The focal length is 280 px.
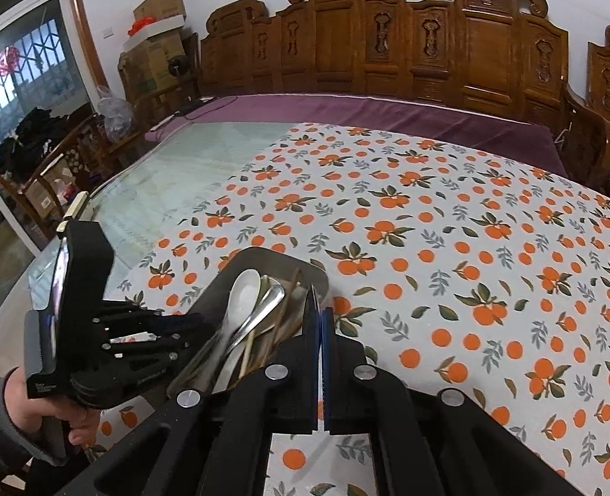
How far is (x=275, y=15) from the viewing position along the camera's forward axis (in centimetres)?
112.5

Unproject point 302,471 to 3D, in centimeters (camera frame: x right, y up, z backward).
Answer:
(-0.6, -19.9, -19.1)

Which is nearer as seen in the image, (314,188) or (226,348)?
(226,348)

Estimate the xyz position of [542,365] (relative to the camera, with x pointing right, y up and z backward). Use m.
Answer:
(0.248, -0.126, -0.195)

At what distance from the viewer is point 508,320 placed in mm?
243

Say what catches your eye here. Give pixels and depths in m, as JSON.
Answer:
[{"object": "cloth", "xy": [480, 260], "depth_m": 0.305}, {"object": "tray", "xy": [276, 255], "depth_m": 0.308}, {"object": "purple bench cushion", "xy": [389, 110], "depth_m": 0.944}]

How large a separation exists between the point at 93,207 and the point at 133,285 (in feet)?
1.443

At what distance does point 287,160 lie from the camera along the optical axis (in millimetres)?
556

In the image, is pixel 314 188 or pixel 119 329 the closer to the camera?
pixel 119 329

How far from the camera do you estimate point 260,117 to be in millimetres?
1110

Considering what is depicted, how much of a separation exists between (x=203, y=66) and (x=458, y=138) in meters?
1.753

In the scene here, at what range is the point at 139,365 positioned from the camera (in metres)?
0.159

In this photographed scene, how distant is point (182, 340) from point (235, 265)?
0.399 ft

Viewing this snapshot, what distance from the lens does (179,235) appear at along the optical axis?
45.3 centimetres

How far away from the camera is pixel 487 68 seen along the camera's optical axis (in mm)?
755

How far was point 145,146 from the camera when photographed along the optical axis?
1491 mm

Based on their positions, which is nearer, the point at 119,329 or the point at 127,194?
the point at 119,329

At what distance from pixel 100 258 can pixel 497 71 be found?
49.77 inches
